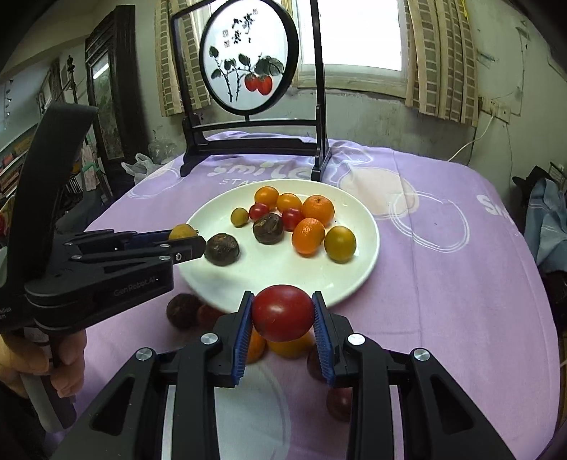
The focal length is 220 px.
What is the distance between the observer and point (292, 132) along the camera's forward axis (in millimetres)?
1073

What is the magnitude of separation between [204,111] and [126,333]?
128.3 centimetres

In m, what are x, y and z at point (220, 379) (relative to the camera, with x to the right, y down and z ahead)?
(-0.021, 0.050, 0.060)

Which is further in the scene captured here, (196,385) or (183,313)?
(183,313)

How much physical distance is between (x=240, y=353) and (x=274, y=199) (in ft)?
0.907

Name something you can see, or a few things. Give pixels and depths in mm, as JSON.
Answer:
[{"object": "plate", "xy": [361, 259], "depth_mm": 241}, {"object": "red tomato", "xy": [282, 312], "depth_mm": 98}]

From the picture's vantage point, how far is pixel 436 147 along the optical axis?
829 millimetres

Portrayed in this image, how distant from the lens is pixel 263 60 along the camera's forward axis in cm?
33.5

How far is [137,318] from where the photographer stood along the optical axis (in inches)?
8.49

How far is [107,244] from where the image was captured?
0.446 ft

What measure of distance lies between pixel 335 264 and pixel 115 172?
188.1 cm

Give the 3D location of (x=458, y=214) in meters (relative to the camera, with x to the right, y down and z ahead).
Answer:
(0.305, -0.032, 0.298)

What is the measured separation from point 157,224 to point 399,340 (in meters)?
0.406

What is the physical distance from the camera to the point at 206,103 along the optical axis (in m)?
1.015

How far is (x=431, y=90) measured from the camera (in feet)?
1.777

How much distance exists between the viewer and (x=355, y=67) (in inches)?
30.46

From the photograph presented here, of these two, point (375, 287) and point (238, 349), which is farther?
point (375, 287)

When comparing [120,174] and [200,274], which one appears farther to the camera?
[120,174]
